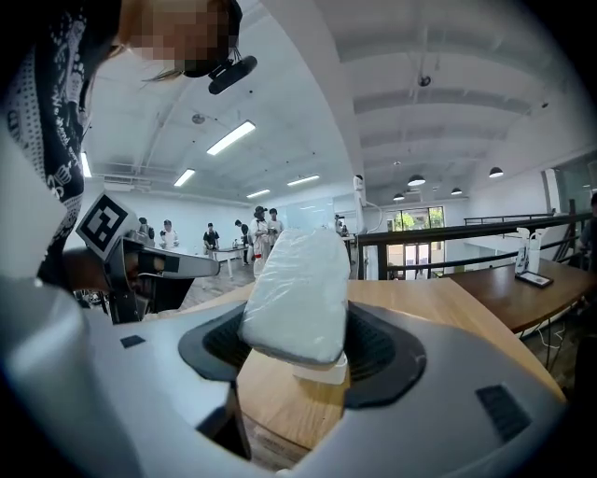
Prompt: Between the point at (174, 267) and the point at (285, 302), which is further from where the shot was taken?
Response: The point at (174, 267).

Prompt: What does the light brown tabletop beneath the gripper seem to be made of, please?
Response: Wood or wood laminate

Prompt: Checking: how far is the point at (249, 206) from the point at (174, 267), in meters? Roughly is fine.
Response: 6.5 metres.

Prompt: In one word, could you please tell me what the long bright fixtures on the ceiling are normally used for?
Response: Lighting

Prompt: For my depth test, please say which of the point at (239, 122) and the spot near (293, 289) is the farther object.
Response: The point at (239, 122).

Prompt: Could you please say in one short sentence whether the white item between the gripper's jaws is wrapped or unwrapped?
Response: It is wrapped in clear plastic.

